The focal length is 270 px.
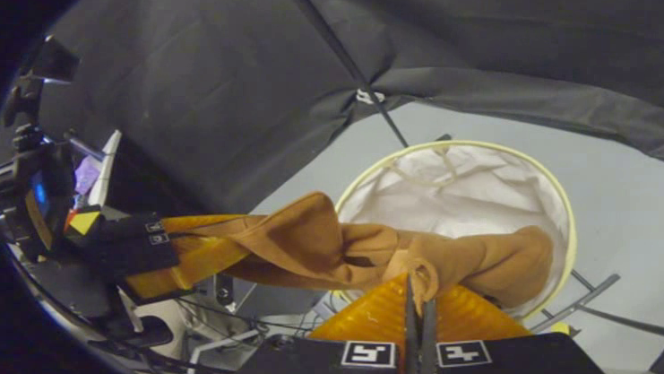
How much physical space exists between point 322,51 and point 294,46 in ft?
0.297

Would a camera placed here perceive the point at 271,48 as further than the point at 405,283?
Yes

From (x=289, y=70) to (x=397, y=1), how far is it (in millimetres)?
405

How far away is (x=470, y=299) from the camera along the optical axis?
104 millimetres

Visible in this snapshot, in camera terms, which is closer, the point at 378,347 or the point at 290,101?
the point at 378,347

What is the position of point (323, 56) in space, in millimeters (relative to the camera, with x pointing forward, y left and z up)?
(703, 57, 427)

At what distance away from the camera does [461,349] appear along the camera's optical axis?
6.2 centimetres

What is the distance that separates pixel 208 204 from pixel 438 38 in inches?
49.30

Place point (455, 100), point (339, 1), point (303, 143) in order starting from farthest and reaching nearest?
point (303, 143)
point (455, 100)
point (339, 1)

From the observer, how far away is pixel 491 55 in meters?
0.541

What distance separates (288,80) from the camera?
2.671 feet

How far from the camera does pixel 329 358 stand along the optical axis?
2.71 inches

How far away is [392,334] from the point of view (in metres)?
0.088

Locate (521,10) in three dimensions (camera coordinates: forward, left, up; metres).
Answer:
(0.370, -0.384, 0.494)

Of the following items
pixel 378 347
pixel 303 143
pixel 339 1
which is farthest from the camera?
pixel 303 143

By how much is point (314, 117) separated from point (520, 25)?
74.5 cm

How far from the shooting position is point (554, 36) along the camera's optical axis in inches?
14.81

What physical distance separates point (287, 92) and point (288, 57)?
0.522 feet

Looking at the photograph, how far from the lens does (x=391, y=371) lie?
0.192 feet

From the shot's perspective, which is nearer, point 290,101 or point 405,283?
point 405,283

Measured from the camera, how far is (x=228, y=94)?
0.905 meters

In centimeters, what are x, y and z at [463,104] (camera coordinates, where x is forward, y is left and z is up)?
(73.3, -38.9, 29.9)

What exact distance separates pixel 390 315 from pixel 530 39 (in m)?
0.733
